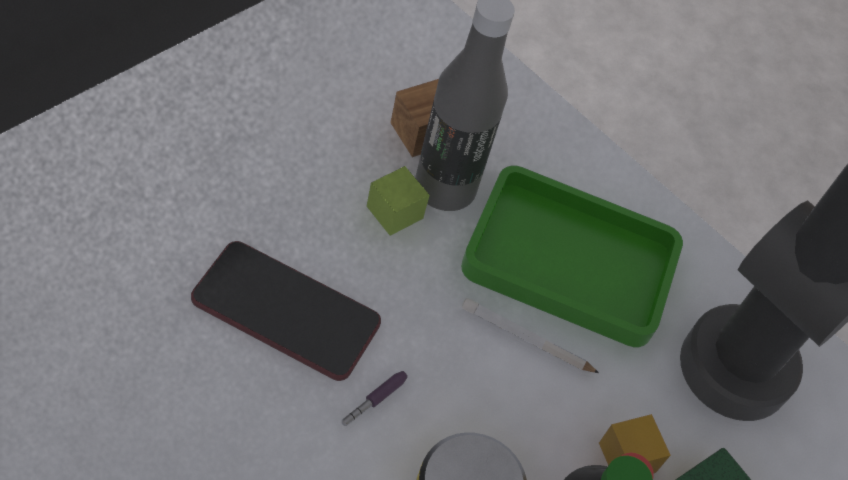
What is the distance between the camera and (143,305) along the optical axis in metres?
0.933

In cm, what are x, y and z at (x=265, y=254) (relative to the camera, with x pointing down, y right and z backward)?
(1.3, -13.8, -97.0)

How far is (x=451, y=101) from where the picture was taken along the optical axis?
36.29 inches

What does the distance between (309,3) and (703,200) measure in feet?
4.274

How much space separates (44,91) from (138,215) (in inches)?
8.23

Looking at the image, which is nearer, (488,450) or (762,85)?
(488,450)

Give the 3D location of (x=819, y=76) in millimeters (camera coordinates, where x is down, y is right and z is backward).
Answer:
(-368, 889, -2508)

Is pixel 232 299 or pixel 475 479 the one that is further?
pixel 232 299

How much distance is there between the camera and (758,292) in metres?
0.880

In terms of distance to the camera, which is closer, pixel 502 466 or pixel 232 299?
pixel 502 466

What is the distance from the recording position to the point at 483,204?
3.431 feet

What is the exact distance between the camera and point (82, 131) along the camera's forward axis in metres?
1.023

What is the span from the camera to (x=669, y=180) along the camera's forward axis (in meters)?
2.270

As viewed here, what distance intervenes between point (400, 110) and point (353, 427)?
0.315 m

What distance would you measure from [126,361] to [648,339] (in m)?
0.444

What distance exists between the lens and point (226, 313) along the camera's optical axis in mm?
931

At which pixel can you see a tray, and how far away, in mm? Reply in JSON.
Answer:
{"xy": [574, 256], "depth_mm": 1025}

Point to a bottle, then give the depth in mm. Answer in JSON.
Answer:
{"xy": [467, 111], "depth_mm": 921}

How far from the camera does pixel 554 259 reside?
1.019 m
